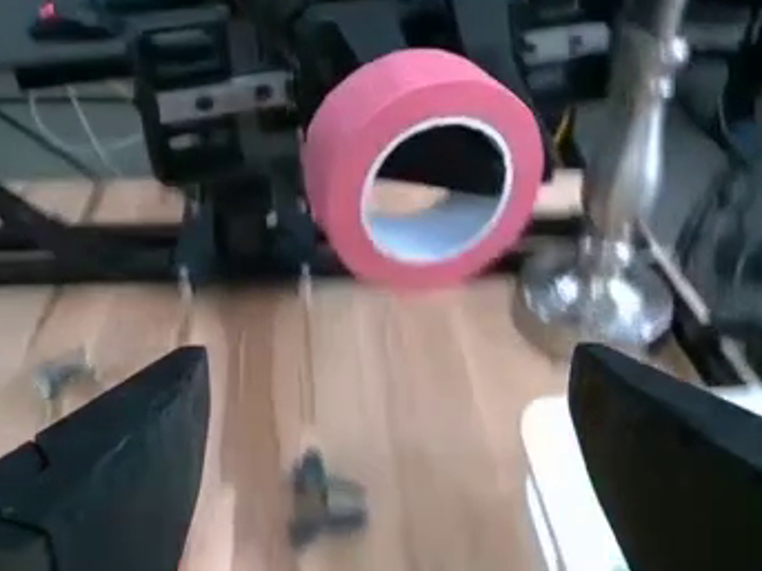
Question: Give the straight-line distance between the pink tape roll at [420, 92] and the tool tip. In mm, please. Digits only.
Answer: 84

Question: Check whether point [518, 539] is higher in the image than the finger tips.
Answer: no

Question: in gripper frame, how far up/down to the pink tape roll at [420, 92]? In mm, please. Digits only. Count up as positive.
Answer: 30

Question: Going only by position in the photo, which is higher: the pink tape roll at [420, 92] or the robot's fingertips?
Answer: the pink tape roll at [420, 92]

